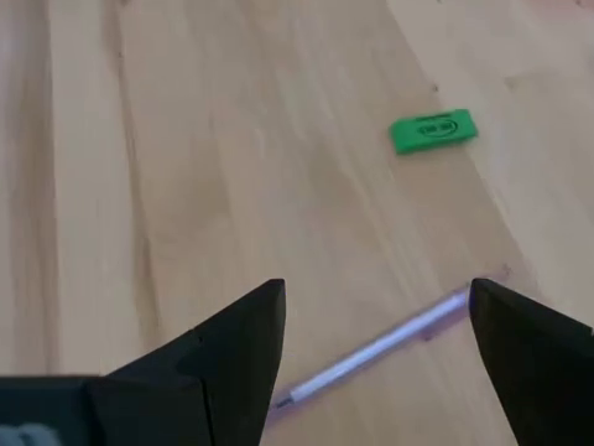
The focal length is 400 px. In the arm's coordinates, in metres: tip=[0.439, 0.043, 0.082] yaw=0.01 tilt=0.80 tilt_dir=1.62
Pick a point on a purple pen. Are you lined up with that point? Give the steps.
Purple pen: at (374, 353)
Spot straight below the gripper: (367, 343)
Error right in the picture ~ 0.003 m
Error up in the picture ~ -0.005 m
Picture right, in the arm's axes = (cos(yaw), sin(yaw)) = (cos(0.01), sin(0.01)) = (1.000, 0.010)
Picture up, in the arm's axes = (-sin(yaw), cos(yaw)) = (-0.010, 1.000)
Move = error right * picture right + error up * picture up = 0.003 * (1.000, 0.010) + (-0.005) * (-0.010, 1.000) = (0.003, -0.005) m
Target = tip + move = (0.439, 0.043) + (0.003, -0.005) = (0.442, 0.038) m
Distance to move = sqrt(0.003**2 + (-0.005)**2) = 0.006 m
Lined up (within 0.02 m)? 0.006 < 0.02, so yes
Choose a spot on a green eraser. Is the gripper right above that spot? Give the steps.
Green eraser: at (434, 129)
Spot straight below the gripper: (367, 343)
Error right in the picture ~ 0.042 m
Error up in the picture ~ 0.121 m
Picture right, in the arm's axes = (cos(yaw), sin(yaw)) = (cos(0.01), sin(0.01)) = (1.000, 0.010)
Picture up, in the arm's axes = (-sin(yaw), cos(yaw)) = (-0.010, 1.000)
Move = error right * picture right + error up * picture up = 0.042 * (1.000, 0.010) + 0.121 * (-0.010, 1.000) = (0.041, 0.121) m
Target = tip + move = (0.439, 0.043) + (0.041, 0.121) = (0.480, 0.164) m
Distance to move = sqrt(0.041**2 + 0.121**2) = 0.128 m
Lined up (within 0.02 m)? 0.128 >= 0.02, so no
